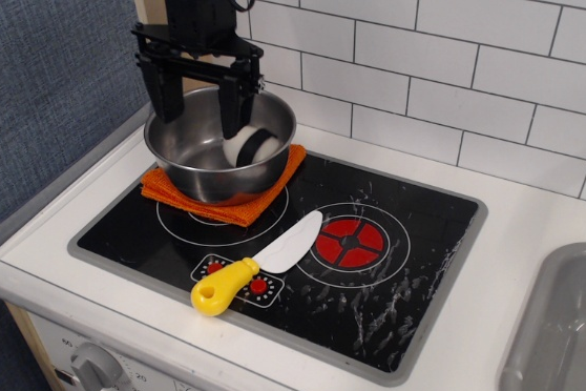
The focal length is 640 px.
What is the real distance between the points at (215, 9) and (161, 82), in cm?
6.9
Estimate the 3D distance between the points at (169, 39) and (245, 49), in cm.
5.4
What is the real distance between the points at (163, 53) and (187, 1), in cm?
6.0
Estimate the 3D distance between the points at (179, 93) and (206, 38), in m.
0.070
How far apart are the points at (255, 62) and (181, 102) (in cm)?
9.0
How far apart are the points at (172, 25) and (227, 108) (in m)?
0.064
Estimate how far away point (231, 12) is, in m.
0.446
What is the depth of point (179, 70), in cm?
45.6
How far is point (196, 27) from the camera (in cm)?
41.9
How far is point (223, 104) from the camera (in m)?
0.444
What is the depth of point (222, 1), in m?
0.431
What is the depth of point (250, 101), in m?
0.462
